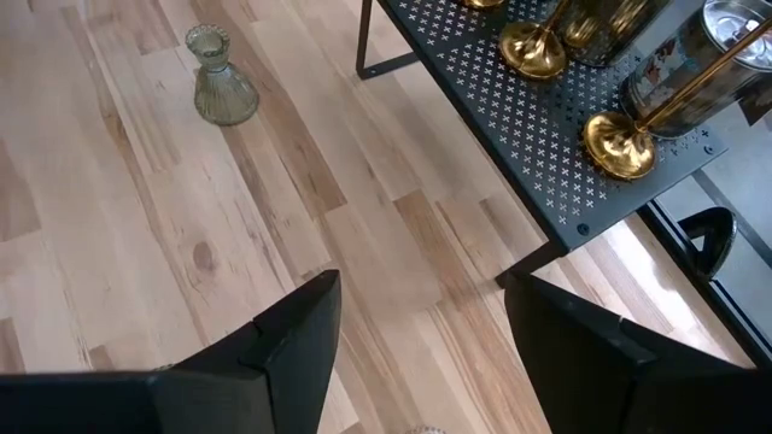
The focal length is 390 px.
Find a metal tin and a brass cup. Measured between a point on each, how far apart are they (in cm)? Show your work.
Metal tin: pixel (725, 19), depth ≈ 28.9 cm
Brass cup: pixel (618, 142), depth ≈ 33.3 cm
Gap in the image plane ≈ 10.0 cm
Depth gap = 33.3 - 28.9 = 4.4 cm
Total distance = sqrt(gap in the image plane^2 + depth gap^2) = sqrt(10.0^2 + 4.4^2) = 10.9 cm
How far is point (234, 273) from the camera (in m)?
0.382
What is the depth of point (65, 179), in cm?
38.7
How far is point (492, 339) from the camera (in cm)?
40.2
